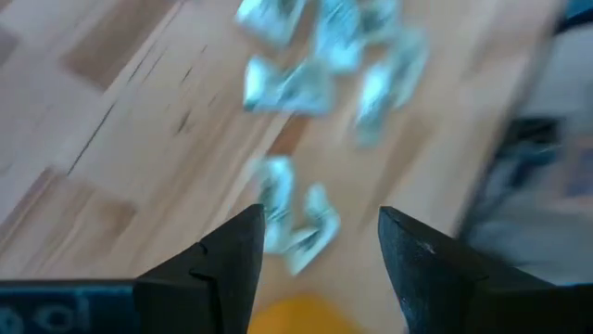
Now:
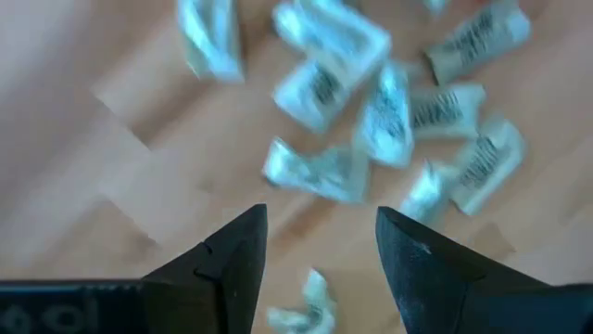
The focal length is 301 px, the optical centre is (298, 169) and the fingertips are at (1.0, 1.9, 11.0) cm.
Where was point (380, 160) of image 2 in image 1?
[337, 68]
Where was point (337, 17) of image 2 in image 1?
out of view
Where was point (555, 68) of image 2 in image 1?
out of view
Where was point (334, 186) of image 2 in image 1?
[308, 99]
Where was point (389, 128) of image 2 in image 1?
[340, 38]
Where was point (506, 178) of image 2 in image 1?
[421, 71]
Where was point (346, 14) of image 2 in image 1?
out of view
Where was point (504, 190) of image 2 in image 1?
[423, 79]
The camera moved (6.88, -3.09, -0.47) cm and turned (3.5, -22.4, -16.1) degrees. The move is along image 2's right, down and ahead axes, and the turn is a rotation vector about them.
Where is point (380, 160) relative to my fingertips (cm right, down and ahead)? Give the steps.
Same point in image 1: (337, 68)
Lens distortion: small
Without the rotation = (337, 68) rotated by (-3.5, 22.4, 16.1) degrees = (496, 108)
Parallax in x = 496 − 380 = 116 px
Pixels from centre = 496 − 298 = 198 px
Depth = (focal length × move right − pixels from centre × move ahead) ÷ parallax = (301 × 6.88 − 198 × (-0.47)) ÷ 116 = (2070.88 − (-93.06)) ÷ 116 = 2163.94 ÷ 116 = 18.7 cm
Right of the camera = (x − centre x) × depth ÷ focal length = (380 − 298) × 18.7 ÷ 301 = 5.1 cm
Down from the camera = (y − centre y) × depth ÷ focal length = (160 − 169) × 18.7 ÷ 301 = -0.6 cm
From the fingertips = (right, down, depth) − fingertips = (5.1, -0.6, 18.7) − (1.0, 1.9, 11.0) = (4.1, -2.5, 7.7) cm
Between the fingers? no
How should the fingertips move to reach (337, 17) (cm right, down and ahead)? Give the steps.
Same point in image 1: out of view, so can't triangulate
Estimated depth ≈ 16.1 cm
Right of the camera = (x − centre x) × depth ÷ focal length = (337 − 298) × 16.1 ÷ 301 = 2.1 cm
Down from the camera = (y − centre y) × depth ÷ focal length = (17 − 169) × 16.1 ÷ 301 = -8.1 cm
From the fingertips = (right, down, depth) − fingertips = (2.1, -8.1, 16.1) − (1.0, 1.9, 11.0) = (1.1, -10.0, 5.1) cm
Between the fingers? no
